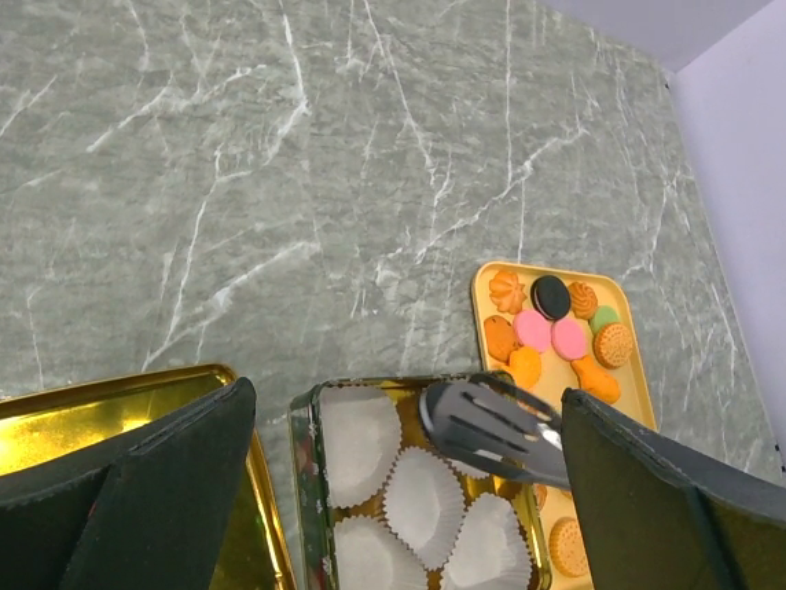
> If an outpainting tool extended the scene outward past the black cookie, away from the paper cup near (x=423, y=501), which border would grow, right or left?
right
> Which direction, left or right, in the image should the black cookie be carried to place it onto the paper cup?
left
